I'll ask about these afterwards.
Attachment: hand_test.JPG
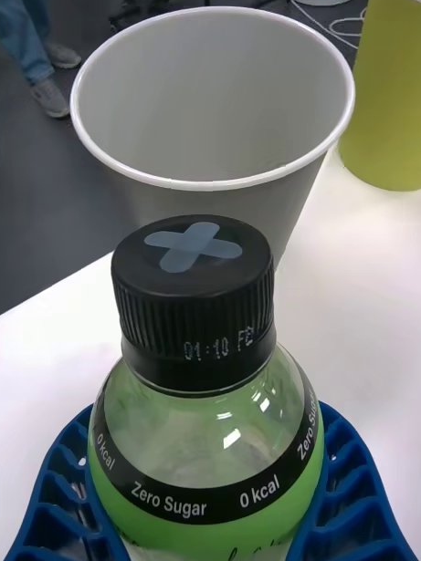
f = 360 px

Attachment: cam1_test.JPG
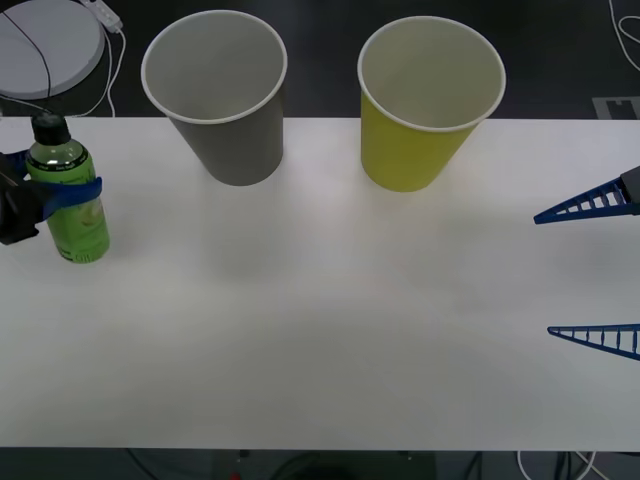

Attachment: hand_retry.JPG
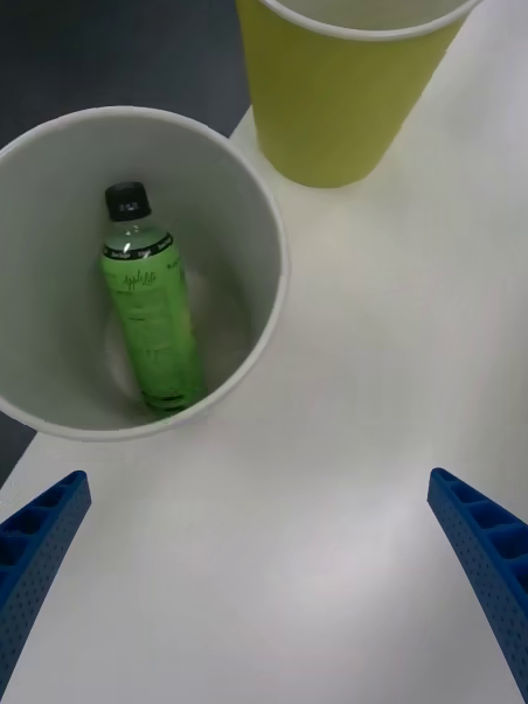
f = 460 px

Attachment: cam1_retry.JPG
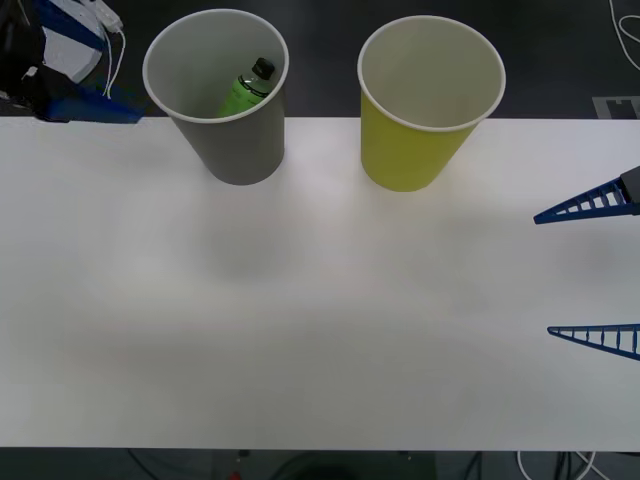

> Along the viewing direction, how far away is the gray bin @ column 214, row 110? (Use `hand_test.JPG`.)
I'd say 387 mm.
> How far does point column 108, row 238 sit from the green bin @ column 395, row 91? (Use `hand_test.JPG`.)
Close to 1133 mm.
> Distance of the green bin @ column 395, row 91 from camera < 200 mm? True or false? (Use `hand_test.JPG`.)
false
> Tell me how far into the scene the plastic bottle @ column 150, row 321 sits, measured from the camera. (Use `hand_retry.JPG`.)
368 mm or so.
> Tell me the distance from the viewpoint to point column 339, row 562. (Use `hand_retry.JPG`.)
It's about 446 mm away.
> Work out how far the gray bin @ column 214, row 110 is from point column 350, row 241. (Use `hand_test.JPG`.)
~233 mm
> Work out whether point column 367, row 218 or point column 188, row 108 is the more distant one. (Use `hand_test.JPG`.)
Point column 367, row 218 is the more distant one.
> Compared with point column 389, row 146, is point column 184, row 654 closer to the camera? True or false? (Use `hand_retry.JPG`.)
true
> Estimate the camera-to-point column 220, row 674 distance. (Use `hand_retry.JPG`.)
About 425 mm.
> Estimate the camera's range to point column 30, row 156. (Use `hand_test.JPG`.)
It's about 1588 mm away.
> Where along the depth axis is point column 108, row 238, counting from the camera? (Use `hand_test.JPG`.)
It's 1354 mm away.
